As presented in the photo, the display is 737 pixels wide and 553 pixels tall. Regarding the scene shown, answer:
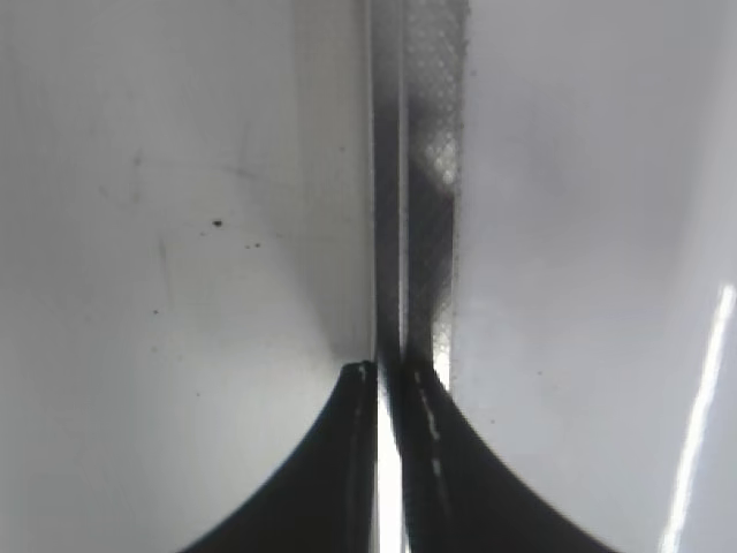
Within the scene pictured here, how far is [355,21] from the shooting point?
9.8 centimetres

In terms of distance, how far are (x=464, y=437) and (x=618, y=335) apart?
0.053 metres

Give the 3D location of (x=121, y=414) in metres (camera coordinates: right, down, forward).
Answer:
(-0.055, 0.035, 0.127)

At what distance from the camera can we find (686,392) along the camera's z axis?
12.7 centimetres

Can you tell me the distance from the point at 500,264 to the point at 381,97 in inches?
1.60

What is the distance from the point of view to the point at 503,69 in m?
0.100

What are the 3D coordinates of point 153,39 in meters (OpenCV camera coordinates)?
(-0.037, -0.037, 0.098)

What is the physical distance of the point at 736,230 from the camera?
114 millimetres

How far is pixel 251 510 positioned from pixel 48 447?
8.7 centimetres

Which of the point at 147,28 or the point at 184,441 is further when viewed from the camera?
the point at 184,441

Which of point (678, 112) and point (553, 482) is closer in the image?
point (678, 112)

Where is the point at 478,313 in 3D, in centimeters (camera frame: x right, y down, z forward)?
(2.3, 1.2, 11.7)

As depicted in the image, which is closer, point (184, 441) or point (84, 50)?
point (84, 50)

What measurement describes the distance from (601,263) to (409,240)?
0.130 ft

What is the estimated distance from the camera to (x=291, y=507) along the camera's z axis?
0.228 feet

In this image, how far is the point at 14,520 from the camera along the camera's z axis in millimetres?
136

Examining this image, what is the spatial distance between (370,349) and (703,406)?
7.6 cm

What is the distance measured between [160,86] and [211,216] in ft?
0.081

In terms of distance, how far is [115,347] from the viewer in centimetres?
12.0

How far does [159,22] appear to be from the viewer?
97mm

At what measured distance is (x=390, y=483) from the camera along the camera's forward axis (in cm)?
13.3
